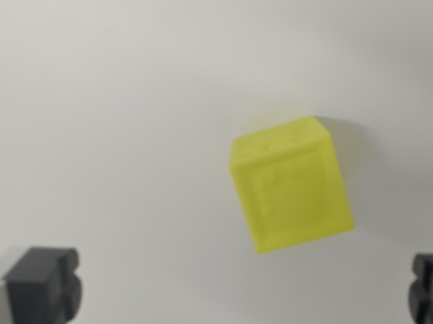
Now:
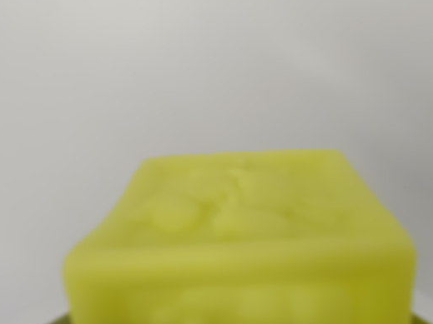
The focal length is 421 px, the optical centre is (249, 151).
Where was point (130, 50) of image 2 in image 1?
[124, 137]
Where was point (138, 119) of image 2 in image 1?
[155, 217]
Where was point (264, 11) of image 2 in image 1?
[277, 44]
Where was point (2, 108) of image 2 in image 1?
out of view
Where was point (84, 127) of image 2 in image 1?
[93, 242]
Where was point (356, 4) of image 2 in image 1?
[395, 2]
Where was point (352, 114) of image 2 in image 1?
[423, 141]
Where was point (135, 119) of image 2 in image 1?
[152, 217]
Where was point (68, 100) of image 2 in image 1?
[66, 216]
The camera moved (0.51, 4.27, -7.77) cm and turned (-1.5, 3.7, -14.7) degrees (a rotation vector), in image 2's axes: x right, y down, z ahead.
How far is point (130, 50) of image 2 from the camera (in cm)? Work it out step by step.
Match in image 1: (124, 137)
Lens distortion: small
With the camera's turn undone = (124, 137) rotated by (1.5, -3.7, 14.7) degrees = (103, 90)
Shift in y = 90 - 50 = 40 px
Pixels from centre = 90 - 151 = -61 px
Depth = (focal length × move down - pixels from centre × move ahead) / shift = (421 × 4.27 - (-61) × (-7.77)) / 40 = (1797.67 - 473.97) / 40 = 1323.7 / 40 = 33.1 cm
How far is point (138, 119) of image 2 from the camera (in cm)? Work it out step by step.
Match in image 1: (155, 217)
Lens distortion: small
With the camera's turn undone = (155, 217) rotated by (1.5, -3.7, 14.7) degrees = (114, 177)
Shift in y = 177 - 119 = 58 px
Pixels from centre = 177 - 151 = 26 px
Depth = (focal length × move down - pixels from centre × move ahead) / shift = (421 × 4.27 - 26 × (-7.77)) / 58 = (1797.67 - (-202.02)) / 58 = 1999.69 / 58 = 34.5 cm
